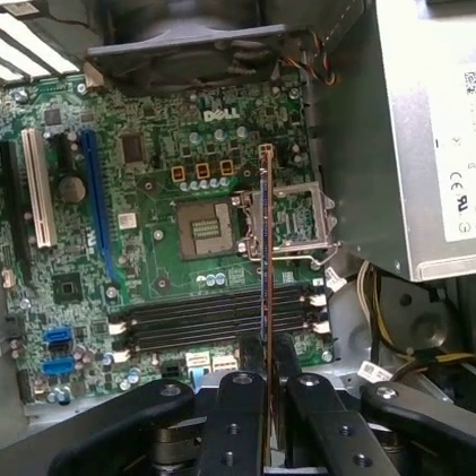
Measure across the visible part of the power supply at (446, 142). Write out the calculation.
True size ≈ 12.2 cm
Edges: (433, 5), (460, 275)
Apparent size = sqrt((460 - 433)^2 + (275 - 5)^2) = 271 px
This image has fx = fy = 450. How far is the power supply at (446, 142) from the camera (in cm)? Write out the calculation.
Depth = focal length * true size / apparent size = 450 * 12.2 / 271 = 20.3 cm
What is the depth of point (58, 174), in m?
0.333
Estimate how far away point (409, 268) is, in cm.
20.2
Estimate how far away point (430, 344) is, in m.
0.361
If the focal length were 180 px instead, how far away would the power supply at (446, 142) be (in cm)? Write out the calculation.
Depth = focal length * true size / apparent size = 180 * 12.2 / 271 = 8.1 cm
